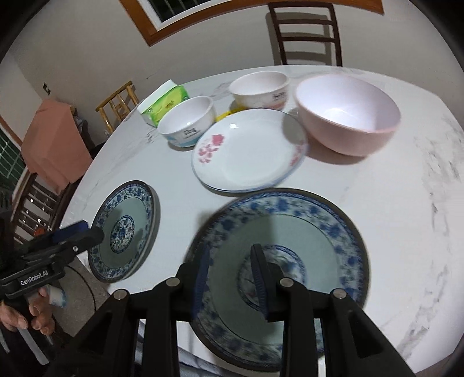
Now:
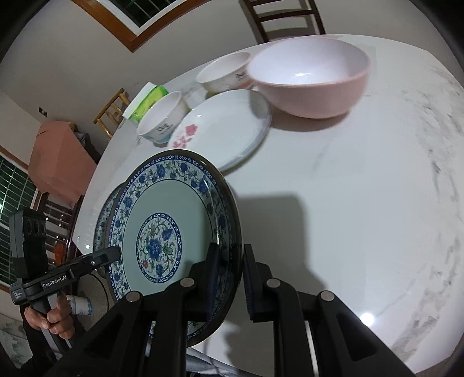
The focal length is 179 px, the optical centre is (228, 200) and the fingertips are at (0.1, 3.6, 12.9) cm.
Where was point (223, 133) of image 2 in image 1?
[253, 150]
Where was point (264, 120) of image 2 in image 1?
[299, 147]
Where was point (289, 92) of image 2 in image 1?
[333, 129]
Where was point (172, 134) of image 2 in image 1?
[198, 140]
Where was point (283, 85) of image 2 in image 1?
[330, 121]
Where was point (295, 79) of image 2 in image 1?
[333, 115]
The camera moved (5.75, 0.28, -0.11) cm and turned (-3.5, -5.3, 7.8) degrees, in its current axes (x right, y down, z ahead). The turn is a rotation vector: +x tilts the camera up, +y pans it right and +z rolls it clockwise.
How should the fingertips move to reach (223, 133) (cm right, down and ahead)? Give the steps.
In image 1: (253, 150)
Lens distortion: small
Without the rotation = (253, 150) rotated by (3.5, 5.3, -7.8) degrees = (263, 133)
Disparity in x = 263 - 223 = 40 px
Pixels from centre = 263 - 228 = 35 px
Depth = (focal length × move right - pixels from centre × move ahead) / disparity = (179 × 5.75 - 35 × (-0.11)) / 40 = (1029.25 - (-3.85)) / 40 = 1033.1 / 40 = 25.8 cm
Right of the camera ≈ -0.8 cm
Down from the camera ≈ -10.2 cm
From the fingertips = (right, down, depth) - fingertips = (-0.8, -10.2, 25.8) - (0.1, 3.6, 12.9) = (-0.9, -13.8, 12.9) cm
Between the fingers? no
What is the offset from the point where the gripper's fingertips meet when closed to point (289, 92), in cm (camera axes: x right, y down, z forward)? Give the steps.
In image 1: (333, 129)
Lens distortion: too large to triangulate
Depth by eye ≈ 13.1 cm
Right of the camera ≈ 5.4 cm
Down from the camera ≈ -9.6 cm
From the fingertips = (right, down, depth) - fingertips = (5.4, -9.6, 13.1) - (0.1, 3.6, 12.9) = (5.3, -13.2, 0.2) cm
Between the fingers? no
